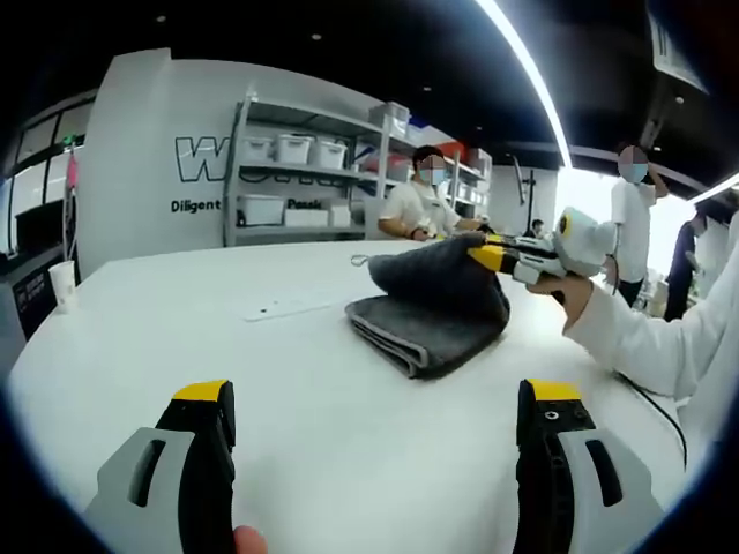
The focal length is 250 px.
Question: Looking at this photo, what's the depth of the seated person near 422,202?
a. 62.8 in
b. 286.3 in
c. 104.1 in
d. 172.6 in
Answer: a. 62.8 in

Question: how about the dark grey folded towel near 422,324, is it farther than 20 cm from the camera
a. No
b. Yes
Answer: b. Yes

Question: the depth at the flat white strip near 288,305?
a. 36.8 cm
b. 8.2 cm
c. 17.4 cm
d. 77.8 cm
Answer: a. 36.8 cm

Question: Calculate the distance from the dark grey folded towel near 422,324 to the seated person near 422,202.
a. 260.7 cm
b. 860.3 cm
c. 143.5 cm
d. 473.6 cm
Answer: c. 143.5 cm

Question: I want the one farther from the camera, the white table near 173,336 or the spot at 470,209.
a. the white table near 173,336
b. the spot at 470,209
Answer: b. the spot at 470,209

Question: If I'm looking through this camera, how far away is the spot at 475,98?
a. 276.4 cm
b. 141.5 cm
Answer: a. 276.4 cm

